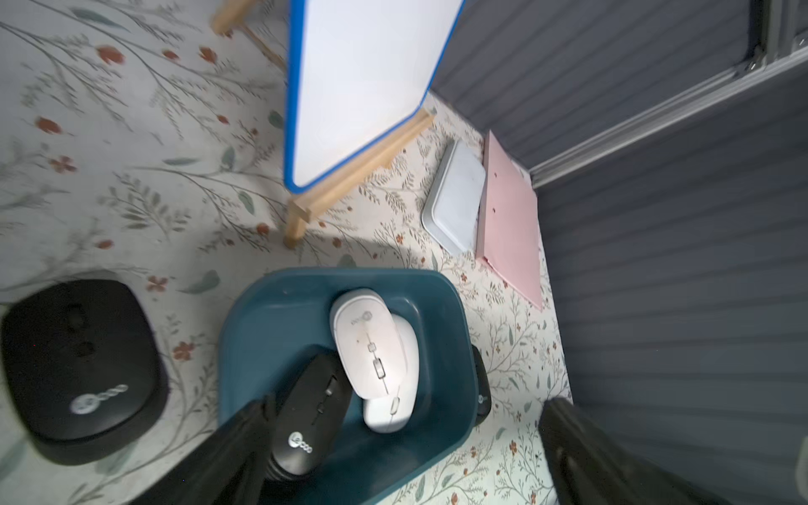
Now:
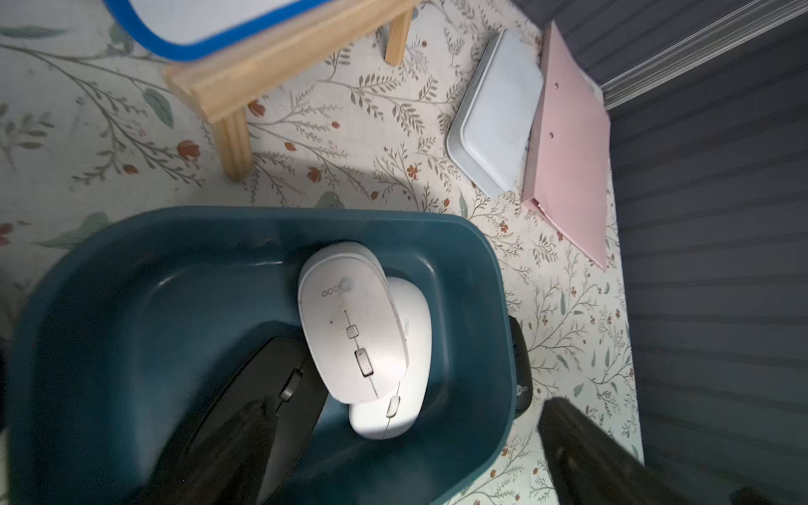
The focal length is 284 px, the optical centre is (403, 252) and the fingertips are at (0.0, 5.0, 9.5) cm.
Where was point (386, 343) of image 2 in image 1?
[393, 356]
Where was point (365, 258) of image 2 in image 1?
[377, 298]
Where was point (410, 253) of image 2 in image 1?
[401, 297]
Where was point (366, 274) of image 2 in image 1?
[379, 309]
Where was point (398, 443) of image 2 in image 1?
[397, 436]
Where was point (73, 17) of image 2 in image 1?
[203, 151]
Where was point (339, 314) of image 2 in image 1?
[362, 336]
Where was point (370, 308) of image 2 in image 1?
[382, 331]
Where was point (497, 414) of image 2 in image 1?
[464, 414]
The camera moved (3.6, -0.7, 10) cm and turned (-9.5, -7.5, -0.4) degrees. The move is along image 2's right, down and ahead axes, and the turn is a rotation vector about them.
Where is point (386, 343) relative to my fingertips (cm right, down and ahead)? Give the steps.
In image 1: (393, 356)
Lens distortion: small
With the camera's turn undone = (393, 356) rotated by (9.5, 7.5, 0.4) degrees = (429, 305)
Disparity in x = 429 - 386 = 43 px
Pixels from centre = 429 - 403 = 26 px
Depth = (focal length * move right - pixels from centre * move ahead) / disparity = (284 * 3.6 - 26 * 10) / 43 = (1022.4 - 260) / 43 = 762.4 / 43 = 17.7 cm
Right of the camera: about -1.0 cm
Down from the camera: about 5.3 cm
Offset = (right, down, depth) - fingertips = (-1.0, 5.3, 17.7) - (0.0, 5.0, 9.5) = (-1.0, 0.3, 8.2) cm
Between the fingers? no
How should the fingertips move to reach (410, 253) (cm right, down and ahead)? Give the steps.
In image 1: (401, 297)
Lens distortion: small
With the camera's turn undone = (401, 297) rotated by (9.5, 7.5, 0.4) degrees = (438, 250)
Disparity in x = 438 - 410 = 28 px
Pixels from centre = 438 - 403 = 35 px
Depth = (focal length * move right - pixels from centre * move ahead) / disparity = (284 * 3.6 - 35 * 10) / 28 = (1022.4 - 350) / 28 = 672.4 / 28 = 24.0 cm
Right of the camera = (x - centre x) * depth / focal length = (410 - 403) * 24.0 / 284 = 0.6 cm
Down from the camera = (y - centre y) * depth / focal length = (253 - 252) * 24.0 / 284 = 0.1 cm
Offset = (right, down, depth) - fingertips = (0.6, 0.1, 24.0) - (0.0, 5.0, 9.5) = (0.6, -4.9, 14.5) cm
Between the fingers? no
